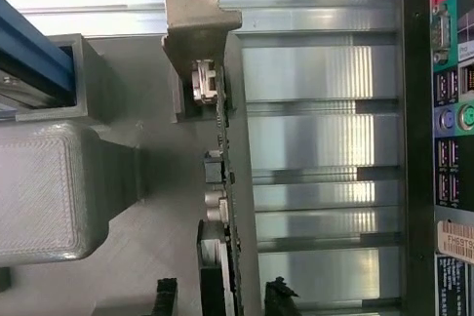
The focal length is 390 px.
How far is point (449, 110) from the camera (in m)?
0.19
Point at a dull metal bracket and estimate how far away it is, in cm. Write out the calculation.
Pixel: (198, 24)
Opposite edges: (168, 29), (237, 29)
Apparent span = 237 - 168 = 69 px
Physical span ≈ 1.8 cm
Depth = focal length · physical span / apparent span = 390 · 1.8 / 69 = 10.2 cm
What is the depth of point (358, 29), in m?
0.22
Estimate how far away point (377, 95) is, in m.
0.22
